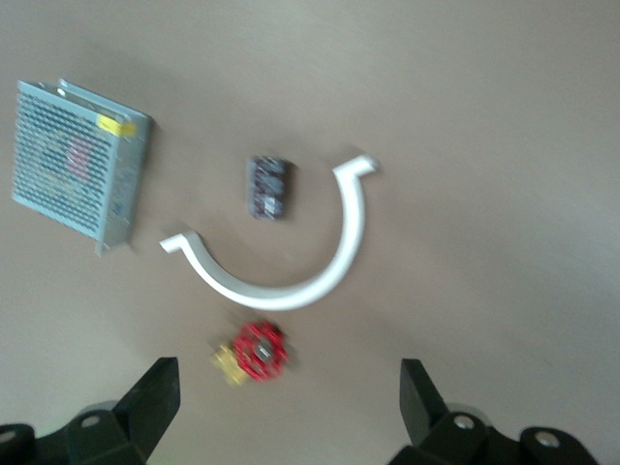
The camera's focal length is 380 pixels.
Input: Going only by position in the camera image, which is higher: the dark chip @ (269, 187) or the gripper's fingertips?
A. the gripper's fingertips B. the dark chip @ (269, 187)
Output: B
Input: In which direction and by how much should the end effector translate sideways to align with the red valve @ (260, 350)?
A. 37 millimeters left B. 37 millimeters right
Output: A
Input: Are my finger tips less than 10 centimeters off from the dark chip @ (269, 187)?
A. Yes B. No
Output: B
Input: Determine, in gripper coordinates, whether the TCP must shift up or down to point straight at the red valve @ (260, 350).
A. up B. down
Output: B
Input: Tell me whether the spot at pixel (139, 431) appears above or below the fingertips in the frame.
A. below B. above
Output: A
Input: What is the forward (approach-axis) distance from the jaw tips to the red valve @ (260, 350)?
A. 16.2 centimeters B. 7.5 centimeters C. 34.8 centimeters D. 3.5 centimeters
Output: A
